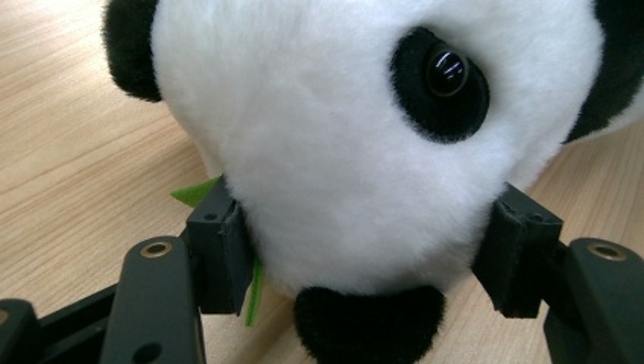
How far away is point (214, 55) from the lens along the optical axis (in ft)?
0.278

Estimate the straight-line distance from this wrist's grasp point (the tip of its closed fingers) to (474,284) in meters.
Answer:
0.073

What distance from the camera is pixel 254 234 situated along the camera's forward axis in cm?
8.7

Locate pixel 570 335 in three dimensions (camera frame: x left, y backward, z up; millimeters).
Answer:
(-47, -62, -29)

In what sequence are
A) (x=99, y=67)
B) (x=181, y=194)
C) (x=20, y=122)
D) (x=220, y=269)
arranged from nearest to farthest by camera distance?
(x=220, y=269) → (x=181, y=194) → (x=20, y=122) → (x=99, y=67)

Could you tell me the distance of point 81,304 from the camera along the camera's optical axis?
0.204 feet

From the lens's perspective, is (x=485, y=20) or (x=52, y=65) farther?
(x=52, y=65)

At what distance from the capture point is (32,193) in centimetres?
13.2

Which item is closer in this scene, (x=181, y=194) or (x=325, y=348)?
(x=325, y=348)

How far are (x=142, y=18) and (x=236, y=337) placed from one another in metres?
0.108

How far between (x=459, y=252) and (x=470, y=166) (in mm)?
23

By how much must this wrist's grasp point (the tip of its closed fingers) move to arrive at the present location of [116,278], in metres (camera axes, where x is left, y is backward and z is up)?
(0.086, -0.009, -0.028)

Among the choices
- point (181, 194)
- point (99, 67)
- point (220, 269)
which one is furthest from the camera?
point (99, 67)

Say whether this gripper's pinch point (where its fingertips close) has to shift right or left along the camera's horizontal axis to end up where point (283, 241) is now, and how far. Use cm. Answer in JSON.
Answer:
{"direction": "left", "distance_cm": 2.0}

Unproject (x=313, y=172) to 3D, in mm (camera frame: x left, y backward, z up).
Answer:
(2, -84, 3)

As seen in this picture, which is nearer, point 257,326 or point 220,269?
point 220,269

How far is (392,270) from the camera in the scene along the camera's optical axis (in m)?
0.091

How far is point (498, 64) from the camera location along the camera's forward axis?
0.079 meters

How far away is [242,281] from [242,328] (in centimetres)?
5.1

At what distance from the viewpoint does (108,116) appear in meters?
0.154

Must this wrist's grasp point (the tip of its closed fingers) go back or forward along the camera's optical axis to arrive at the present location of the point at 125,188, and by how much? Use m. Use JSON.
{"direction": "forward", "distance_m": 0.025}

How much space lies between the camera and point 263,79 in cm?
8.0

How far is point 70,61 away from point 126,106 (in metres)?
0.042

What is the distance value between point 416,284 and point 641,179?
18.2 centimetres

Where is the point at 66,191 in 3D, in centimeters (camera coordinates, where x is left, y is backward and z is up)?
(10.5, -13.4, -0.4)

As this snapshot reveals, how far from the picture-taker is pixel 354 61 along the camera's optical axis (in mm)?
73
